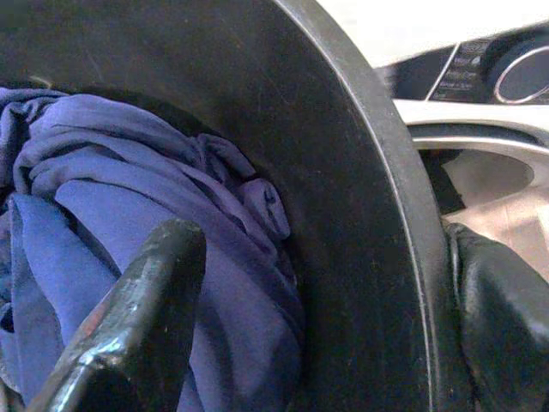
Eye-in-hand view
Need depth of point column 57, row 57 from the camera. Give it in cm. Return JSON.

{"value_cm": 20}

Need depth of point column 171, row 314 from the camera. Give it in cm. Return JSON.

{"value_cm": 7}

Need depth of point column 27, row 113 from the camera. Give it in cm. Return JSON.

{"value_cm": 21}

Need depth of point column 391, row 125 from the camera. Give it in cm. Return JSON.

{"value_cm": 9}

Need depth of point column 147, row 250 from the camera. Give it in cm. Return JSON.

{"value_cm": 8}

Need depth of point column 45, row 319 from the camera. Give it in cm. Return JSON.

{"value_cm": 16}

